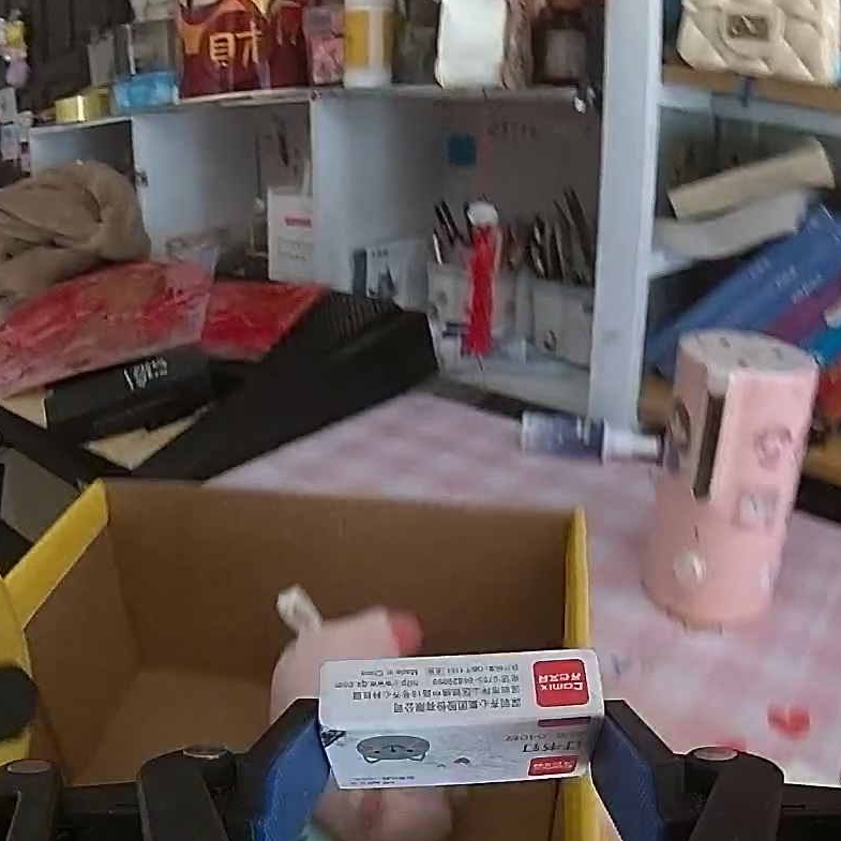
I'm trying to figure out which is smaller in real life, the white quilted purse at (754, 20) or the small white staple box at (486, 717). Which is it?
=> the small white staple box
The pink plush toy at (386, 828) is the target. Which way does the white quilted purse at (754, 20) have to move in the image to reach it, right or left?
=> left
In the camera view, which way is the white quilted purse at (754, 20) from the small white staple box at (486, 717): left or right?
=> right
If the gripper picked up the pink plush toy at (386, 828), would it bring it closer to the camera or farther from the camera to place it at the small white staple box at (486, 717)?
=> closer
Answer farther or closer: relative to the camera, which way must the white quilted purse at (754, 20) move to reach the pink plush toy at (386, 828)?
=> closer
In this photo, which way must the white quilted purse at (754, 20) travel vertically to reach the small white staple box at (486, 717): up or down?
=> down
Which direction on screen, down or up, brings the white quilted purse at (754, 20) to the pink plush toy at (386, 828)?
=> down
